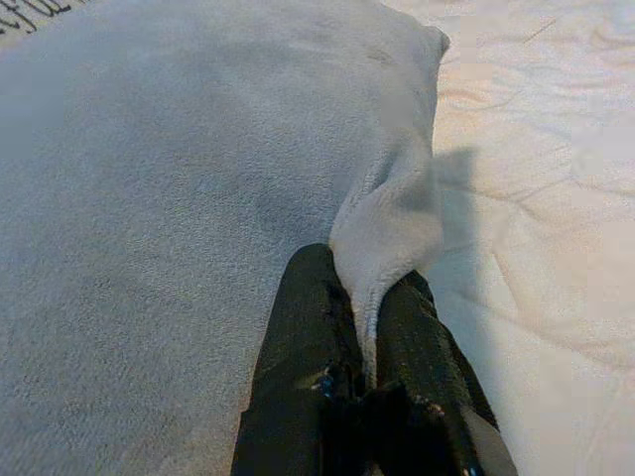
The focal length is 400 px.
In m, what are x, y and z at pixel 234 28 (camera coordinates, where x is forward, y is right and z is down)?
(0.160, -0.032, -0.083)

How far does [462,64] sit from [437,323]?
47.7cm

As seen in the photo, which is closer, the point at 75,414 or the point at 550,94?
the point at 75,414

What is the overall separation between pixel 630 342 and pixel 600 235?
7.0cm

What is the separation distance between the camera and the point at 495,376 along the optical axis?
0.21m

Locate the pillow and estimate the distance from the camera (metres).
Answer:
[382, 238], 0.085 metres

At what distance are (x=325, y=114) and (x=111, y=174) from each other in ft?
0.21

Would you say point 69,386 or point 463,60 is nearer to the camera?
point 69,386

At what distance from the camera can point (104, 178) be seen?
107 millimetres

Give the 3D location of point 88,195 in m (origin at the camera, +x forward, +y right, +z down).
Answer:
(0.103, -0.058, -0.010)

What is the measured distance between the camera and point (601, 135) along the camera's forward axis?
29.2 centimetres

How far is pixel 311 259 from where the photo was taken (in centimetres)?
8.2

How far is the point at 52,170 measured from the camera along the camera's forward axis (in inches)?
4.28

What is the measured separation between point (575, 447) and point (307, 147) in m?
0.18

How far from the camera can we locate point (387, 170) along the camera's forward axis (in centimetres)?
10.7

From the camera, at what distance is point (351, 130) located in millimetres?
118

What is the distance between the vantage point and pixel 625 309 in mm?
203
